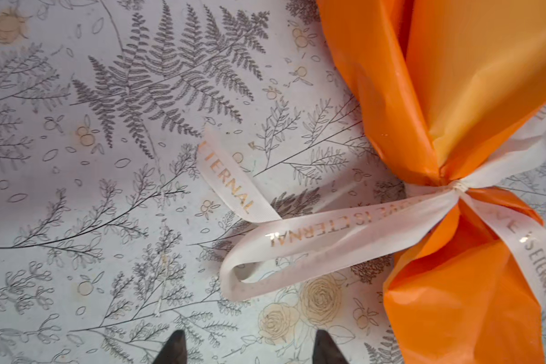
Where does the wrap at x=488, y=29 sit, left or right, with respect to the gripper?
right
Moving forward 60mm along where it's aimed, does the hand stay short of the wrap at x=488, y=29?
yes
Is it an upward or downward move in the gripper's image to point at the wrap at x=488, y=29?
Shift up.
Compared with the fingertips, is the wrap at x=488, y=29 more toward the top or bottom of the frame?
The wrap at x=488, y=29 is nearer the top of the frame than the fingertips.
